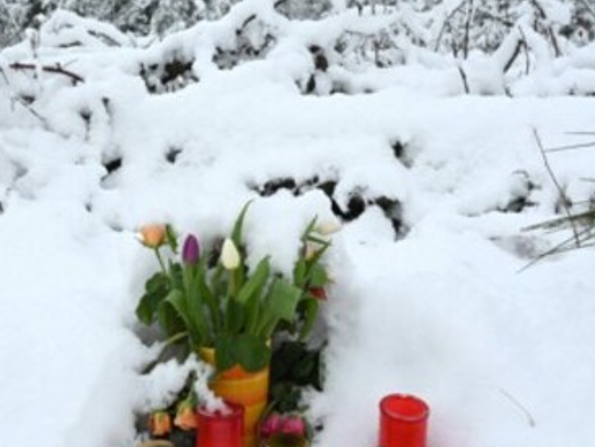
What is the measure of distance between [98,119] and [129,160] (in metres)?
0.25

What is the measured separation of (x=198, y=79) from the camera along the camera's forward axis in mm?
3736

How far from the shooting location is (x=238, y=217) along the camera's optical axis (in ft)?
6.18

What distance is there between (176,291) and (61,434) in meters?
0.44

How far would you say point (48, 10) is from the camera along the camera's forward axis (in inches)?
677

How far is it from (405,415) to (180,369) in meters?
0.56

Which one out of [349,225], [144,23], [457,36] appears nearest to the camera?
[349,225]

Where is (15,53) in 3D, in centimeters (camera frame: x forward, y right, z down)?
(330, -143, -86)

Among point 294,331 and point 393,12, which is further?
point 393,12

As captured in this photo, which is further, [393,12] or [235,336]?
[393,12]

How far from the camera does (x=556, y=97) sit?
317cm

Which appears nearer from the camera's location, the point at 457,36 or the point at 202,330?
the point at 202,330

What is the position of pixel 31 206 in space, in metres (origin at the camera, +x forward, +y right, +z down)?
(2.62, -1.06, -0.07)

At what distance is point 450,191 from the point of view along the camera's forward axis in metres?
2.87

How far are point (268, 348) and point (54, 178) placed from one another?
1.53m

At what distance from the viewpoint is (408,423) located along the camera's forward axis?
62.3 inches

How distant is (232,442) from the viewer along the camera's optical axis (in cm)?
164

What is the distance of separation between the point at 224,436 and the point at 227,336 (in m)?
0.23

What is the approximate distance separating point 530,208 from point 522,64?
2.08 metres

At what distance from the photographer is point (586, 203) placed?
2.35 m

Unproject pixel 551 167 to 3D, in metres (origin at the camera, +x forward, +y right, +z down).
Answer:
(2.63, 0.90, -0.20)

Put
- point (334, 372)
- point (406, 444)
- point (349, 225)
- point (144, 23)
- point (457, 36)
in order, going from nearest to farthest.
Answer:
point (406, 444) → point (334, 372) → point (349, 225) → point (457, 36) → point (144, 23)

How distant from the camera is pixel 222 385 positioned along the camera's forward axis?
1.73 m
